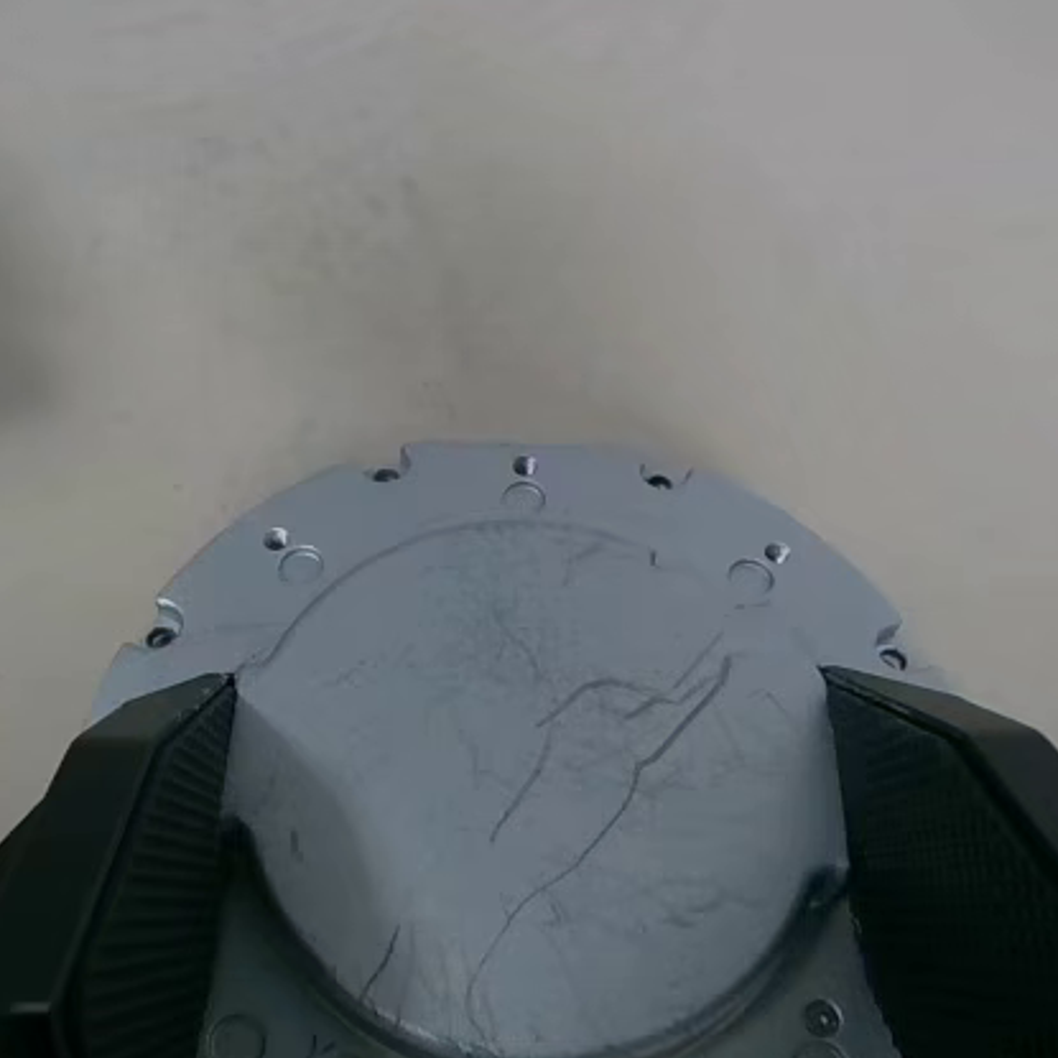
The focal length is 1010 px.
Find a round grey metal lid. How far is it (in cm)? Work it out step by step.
Pixel: (534, 783)
Opposite edges: (346, 469), (765, 1003)
Span in pixels = √((765 - 346)² + (1003 - 469)²) = 679 px
Real span ≈ 6.7 cm
Depth = focal length · real span / span in pixels = 1010 · 6.7 / 679 = 10.0 cm
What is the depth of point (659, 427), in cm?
15.5
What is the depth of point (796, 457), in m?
0.151
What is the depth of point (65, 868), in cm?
6.4
